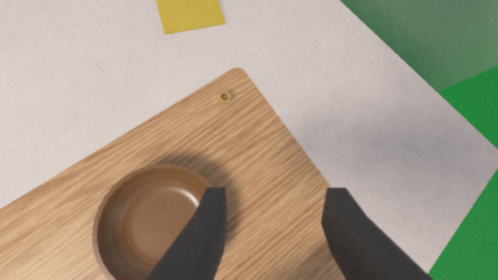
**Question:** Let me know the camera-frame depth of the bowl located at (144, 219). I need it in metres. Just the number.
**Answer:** 0.176

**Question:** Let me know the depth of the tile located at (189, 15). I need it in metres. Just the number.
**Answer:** 0.214

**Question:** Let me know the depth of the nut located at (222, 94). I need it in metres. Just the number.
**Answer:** 0.203

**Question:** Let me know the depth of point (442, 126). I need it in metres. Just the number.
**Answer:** 0.228

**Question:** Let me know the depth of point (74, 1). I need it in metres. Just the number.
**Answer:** 0.205

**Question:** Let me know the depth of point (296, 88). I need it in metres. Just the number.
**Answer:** 0.216

